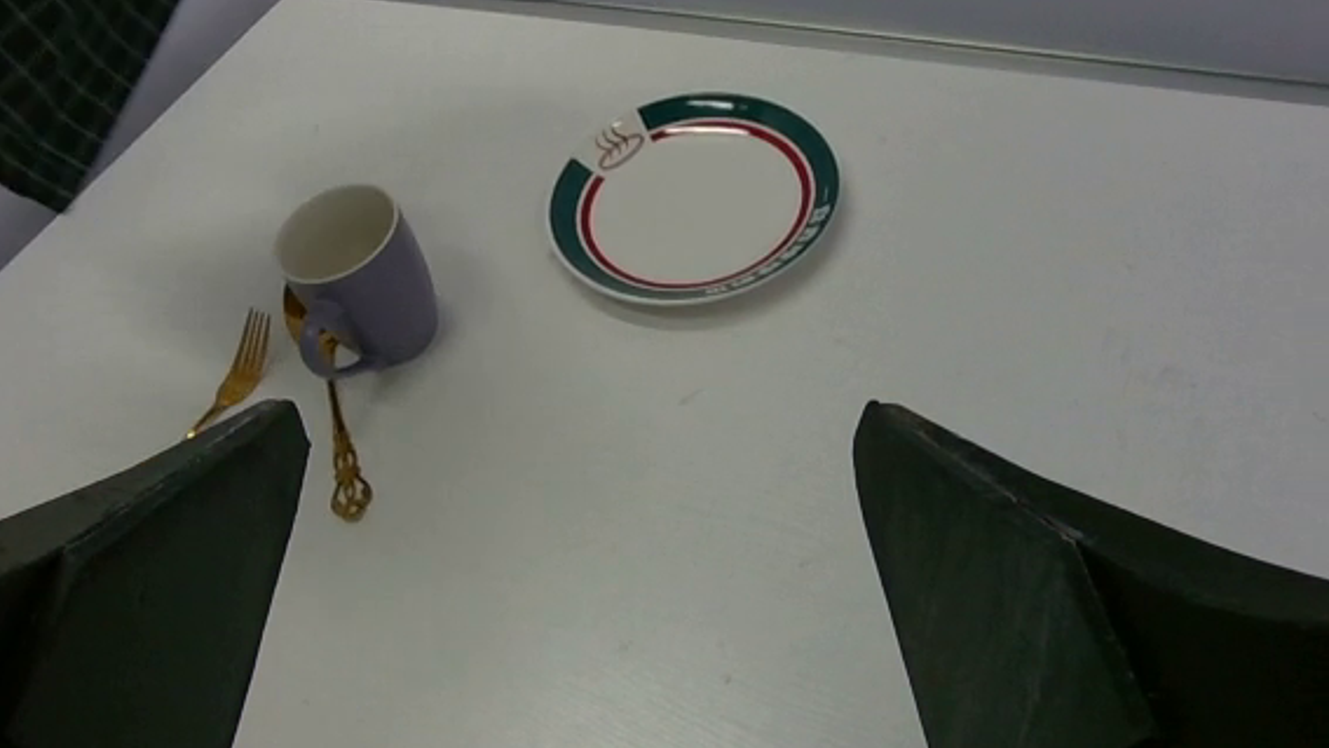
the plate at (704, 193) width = 194 mm.
